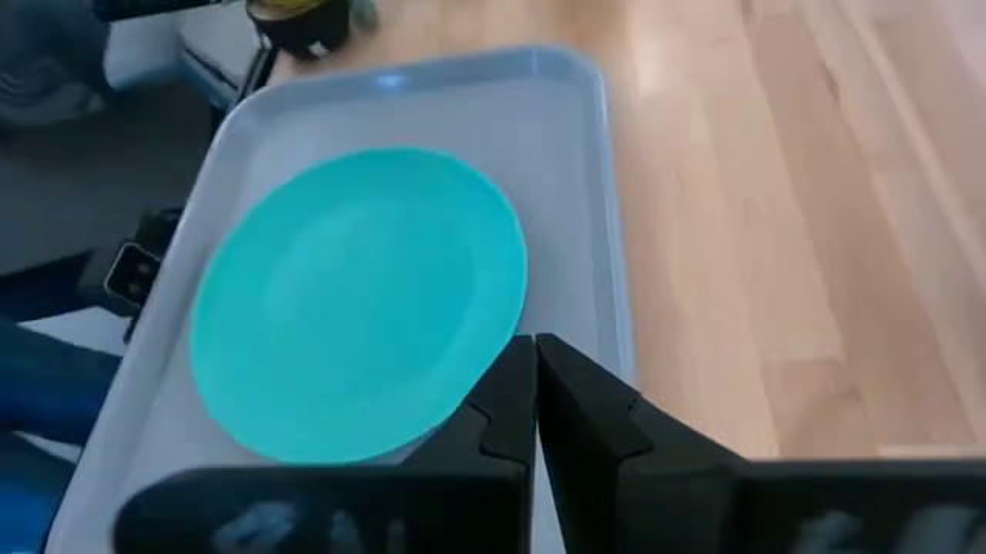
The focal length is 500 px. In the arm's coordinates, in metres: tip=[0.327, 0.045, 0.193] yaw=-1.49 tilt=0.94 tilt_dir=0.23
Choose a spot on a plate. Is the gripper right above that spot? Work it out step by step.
Plate: pixel (361, 297)
Spot straight below the gripper: (585, 499)
Offset right in the picture: about -0.152 m
Offset up in the picture: about 0.143 m
Picture right, in the arm's axes = (cos(yaw), sin(yaw)) = (cos(-1.49), sin(-1.49)) = (0.081, -0.997)
Picture up, in the arm's axes = (-sin(yaw), cos(yaw)) = (0.997, 0.081)
Move = offset right * picture right + offset up * picture up = -0.152 * (0.081, -0.997) + 0.143 * (0.997, 0.081) = (0.130, 0.163) m
Target = tip + move = (0.327, 0.045) + (0.130, 0.163) = (0.457, 0.208) m
Distance to move = sqrt(0.130^2 + 0.163^2) = 0.208 m
Lined up (within 0.02 m)? 0.208 >= 0.02, so no
